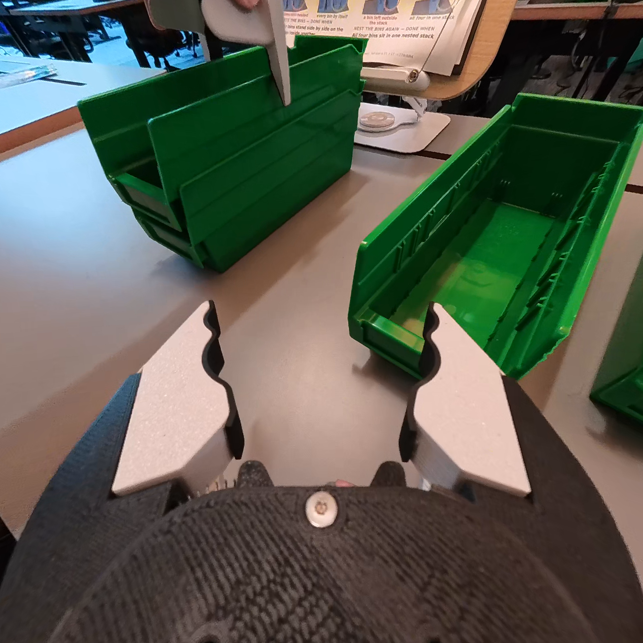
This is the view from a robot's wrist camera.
### how far is the spot at column 306, row 429 from the spot at column 316, row 339 in real life
Write numbers in words.
seventy-seven millimetres

### Looking at this photo, what's the depth of the spot at column 350, row 263? Write numbers in words.
two hundred ninety-three millimetres

### please estimate depth for the spot at column 316, row 339
Write numbers in words.
two hundred forty millimetres

### How far from the camera would you say the spot at column 513, row 588 is? Write numbers in words.
forty-one millimetres

### camera to the spot at column 317, row 395 longer than camera to the spot at column 135, row 51? Return a boolean.
false

### Calculate the distance from the spot at column 317, row 395 to the spot at column 350, row 263. Write numbers in words.
one hundred fifty-one millimetres

### For this image, determine the depth of the spot at column 311, row 378. Write numbers in words.
two hundred nineteen millimetres

